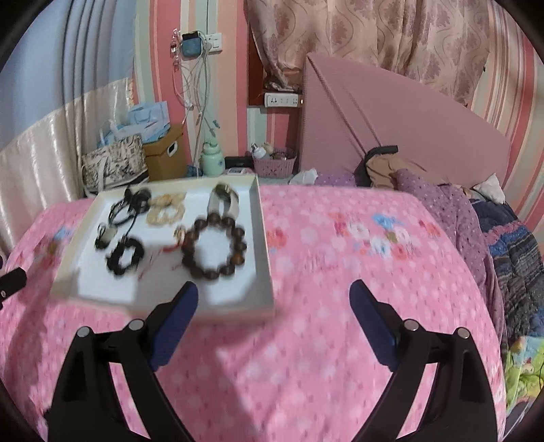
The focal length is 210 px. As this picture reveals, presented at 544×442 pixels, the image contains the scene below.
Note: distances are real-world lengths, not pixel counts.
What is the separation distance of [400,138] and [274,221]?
87.8 centimetres

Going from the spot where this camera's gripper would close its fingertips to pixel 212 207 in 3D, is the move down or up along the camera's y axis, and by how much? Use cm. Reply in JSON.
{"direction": "up", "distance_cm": 6.1}

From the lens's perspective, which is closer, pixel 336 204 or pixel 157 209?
pixel 157 209

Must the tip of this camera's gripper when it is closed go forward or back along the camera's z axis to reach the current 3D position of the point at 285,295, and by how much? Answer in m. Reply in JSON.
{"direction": "forward", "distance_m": 0.102}

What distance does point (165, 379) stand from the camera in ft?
0.494

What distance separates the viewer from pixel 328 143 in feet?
2.664

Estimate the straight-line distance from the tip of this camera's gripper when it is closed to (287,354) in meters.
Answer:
0.112

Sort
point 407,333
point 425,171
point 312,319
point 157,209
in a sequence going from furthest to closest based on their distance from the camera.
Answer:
point 425,171 → point 157,209 → point 312,319 → point 407,333

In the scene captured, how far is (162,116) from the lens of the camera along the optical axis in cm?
74.6

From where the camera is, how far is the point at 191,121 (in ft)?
2.741

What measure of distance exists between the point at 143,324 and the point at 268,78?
94.3 centimetres

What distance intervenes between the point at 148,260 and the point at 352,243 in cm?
28.9

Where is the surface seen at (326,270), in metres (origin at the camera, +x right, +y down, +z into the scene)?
(0.068, 0.059, 0.253)

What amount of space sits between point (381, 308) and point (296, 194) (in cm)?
29.5

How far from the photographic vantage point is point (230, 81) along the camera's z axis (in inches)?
28.59

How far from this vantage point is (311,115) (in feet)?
2.432

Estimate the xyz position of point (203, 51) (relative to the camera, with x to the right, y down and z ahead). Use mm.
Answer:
(-278, -692, 602)

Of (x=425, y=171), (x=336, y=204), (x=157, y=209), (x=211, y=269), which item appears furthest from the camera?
(x=425, y=171)

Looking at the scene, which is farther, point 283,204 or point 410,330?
point 283,204

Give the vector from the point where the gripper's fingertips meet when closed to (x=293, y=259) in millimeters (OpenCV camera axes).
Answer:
(26, 10, 138)

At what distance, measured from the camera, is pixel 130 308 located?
0.173 metres

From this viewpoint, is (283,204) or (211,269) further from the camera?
(283,204)

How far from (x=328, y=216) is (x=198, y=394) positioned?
0.298 meters

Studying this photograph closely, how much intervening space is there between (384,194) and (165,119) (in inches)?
35.49

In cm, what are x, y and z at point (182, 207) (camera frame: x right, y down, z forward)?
(-14.5, -2.5, 31.8)

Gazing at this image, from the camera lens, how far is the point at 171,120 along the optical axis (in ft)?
2.671

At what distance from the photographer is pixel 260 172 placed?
3.033 feet
